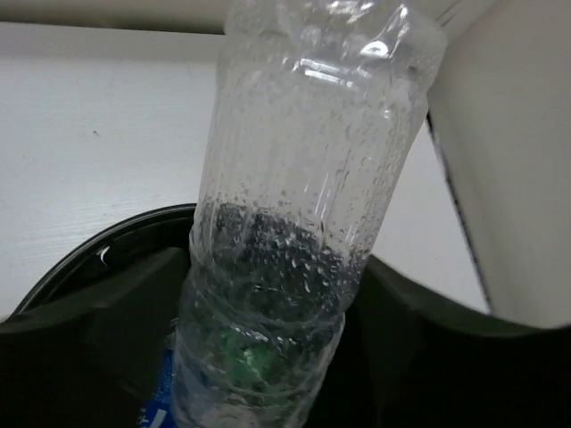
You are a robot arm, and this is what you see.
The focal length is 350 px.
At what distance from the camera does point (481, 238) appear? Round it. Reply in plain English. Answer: I'd estimate 69 cm.
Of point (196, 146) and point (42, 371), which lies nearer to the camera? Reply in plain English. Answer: Point (42, 371) is nearer the lens.
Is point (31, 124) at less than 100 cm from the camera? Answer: Yes
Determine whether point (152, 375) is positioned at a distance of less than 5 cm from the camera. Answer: No
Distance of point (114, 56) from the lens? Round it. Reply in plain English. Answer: It's about 51 cm away.
